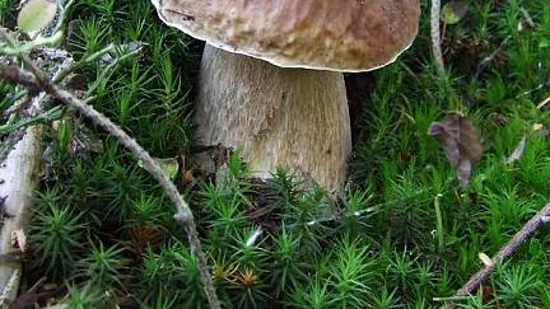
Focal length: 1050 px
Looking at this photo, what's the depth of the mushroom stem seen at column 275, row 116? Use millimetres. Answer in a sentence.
Relative to the camera, the mushroom stem seen at column 275, row 116 sits at a depth of 398 mm.

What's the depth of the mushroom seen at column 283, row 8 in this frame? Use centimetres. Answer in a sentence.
The mushroom seen at column 283, row 8 has a depth from the camera of 35.4 cm.

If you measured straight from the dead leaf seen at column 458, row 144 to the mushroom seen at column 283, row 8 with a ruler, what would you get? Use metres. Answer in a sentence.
The distance separating the dead leaf seen at column 458, row 144 and the mushroom seen at column 283, row 8 is roughly 0.101 m.

